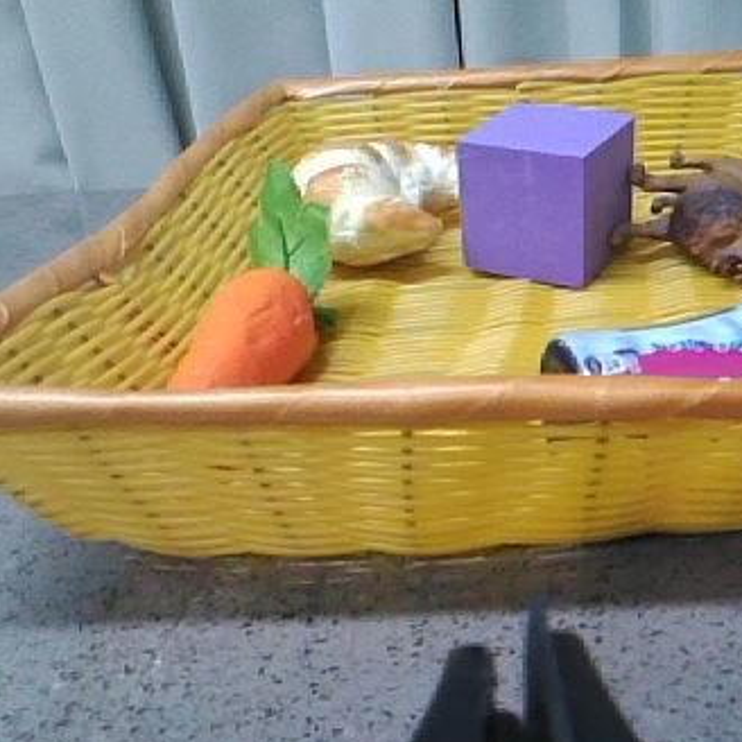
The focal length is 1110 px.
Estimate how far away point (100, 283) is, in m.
0.40
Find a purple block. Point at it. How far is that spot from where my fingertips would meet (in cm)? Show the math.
Where the fingertips would meet: at (525, 727), depth ≈ 11.7 cm
Purple block: at (546, 193), depth ≈ 46.4 cm
Forward = object depth − fingertip depth = 46.4 − 11.7 = 34.7 cm
Right of the fingertips ≈ 1.7 cm
Down from the fingertips ≈ -12.7 cm
Total distance = √(forward² + right² + down²) = √(34.7² + 1.7² + (-12.7)²) = 37.0 cm
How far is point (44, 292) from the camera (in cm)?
35.8
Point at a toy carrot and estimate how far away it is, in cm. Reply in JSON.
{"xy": [256, 335], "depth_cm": 38.0}
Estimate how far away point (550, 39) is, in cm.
72.6
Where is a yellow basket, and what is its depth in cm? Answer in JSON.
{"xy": [421, 437], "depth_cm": 25.4}
